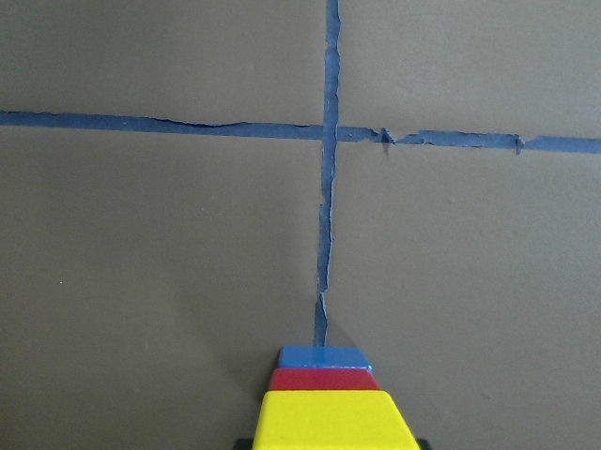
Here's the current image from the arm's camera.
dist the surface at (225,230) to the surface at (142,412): 12.6 cm
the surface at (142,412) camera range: 27.5 cm
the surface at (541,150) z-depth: 29.0 cm
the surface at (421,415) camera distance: 27.7 cm
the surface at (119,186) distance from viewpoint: 28.5 cm
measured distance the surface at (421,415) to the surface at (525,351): 7.9 cm
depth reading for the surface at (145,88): 29.0 cm
